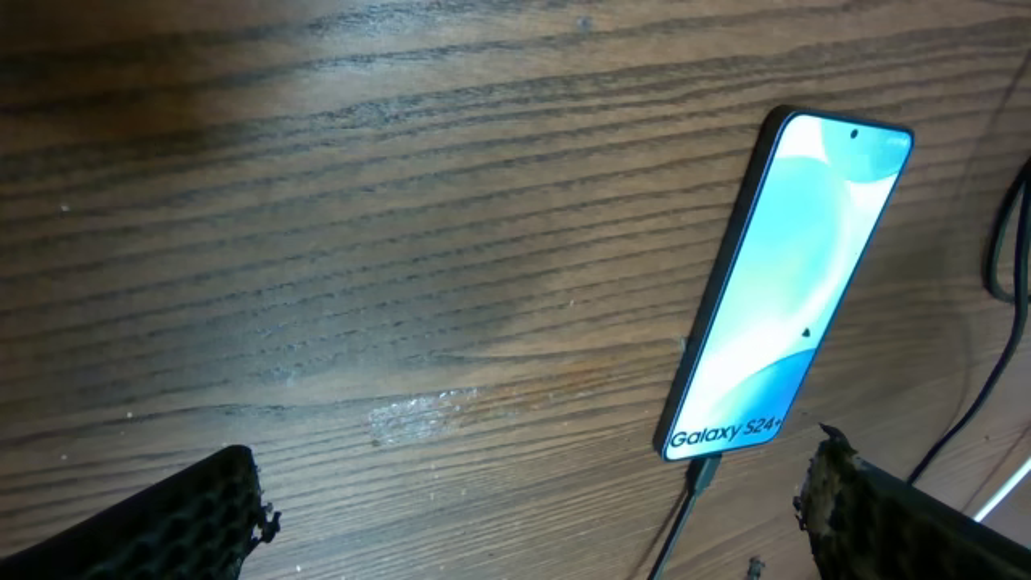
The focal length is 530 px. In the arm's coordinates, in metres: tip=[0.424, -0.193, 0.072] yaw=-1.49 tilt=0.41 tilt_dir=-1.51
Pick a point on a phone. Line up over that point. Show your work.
Phone: at (828, 158)
Going straight down, the gripper lands at: (412, 296)
Gap right in the image ~ 0.154 m
Gap up in the image ~ 0.033 m
Image right, in the arm's axes = (cos(yaw), sin(yaw)) = (cos(-1.49), sin(-1.49)) = (0.081, -0.997)
Image up, in the arm's axes = (-sin(yaw), cos(yaw)) = (0.997, 0.081)
Move = gap right * image right + gap up * image up = 0.154 * (0.081, -0.997) + 0.033 * (0.997, 0.081) = (0.045, -0.151) m
Goal = tip + move = (0.424, -0.193) + (0.045, -0.151) = (0.469, -0.344) m
Length of the move = sqrt(0.045**2 + (-0.151)**2) = 0.158 m
Lined up before the move (within 0.02 m)? 0.158 >= 0.02, so no
